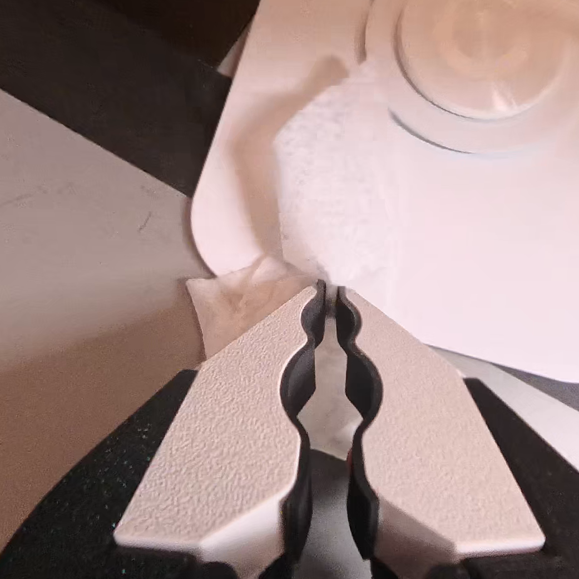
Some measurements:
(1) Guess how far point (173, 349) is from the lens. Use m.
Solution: Approx. 0.160 m
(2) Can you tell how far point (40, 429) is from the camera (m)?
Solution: Approx. 0.156 m
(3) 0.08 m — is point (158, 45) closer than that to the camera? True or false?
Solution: False
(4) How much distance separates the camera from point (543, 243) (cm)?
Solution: Approx. 15.5 cm
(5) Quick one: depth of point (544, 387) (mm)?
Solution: Approx. 146 mm
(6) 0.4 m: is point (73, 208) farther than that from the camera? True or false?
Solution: False
